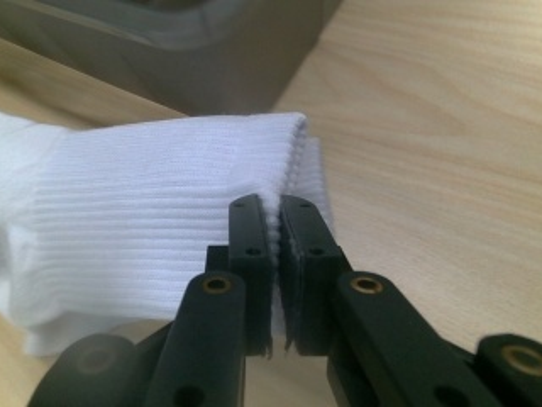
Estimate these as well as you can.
distance from camera to pixel <253, 80>	0.151 metres.
pixel <2, 56> camera depth	0.244 metres.
camera proximity pixel <403, 114> vs pixel <309, 178>	Pixel <309, 178>.
pixel <12, 290> camera depth	0.126 metres.
larger camera distance pixel <55, 97> or pixel <503, 307>	Pixel <55, 97>.
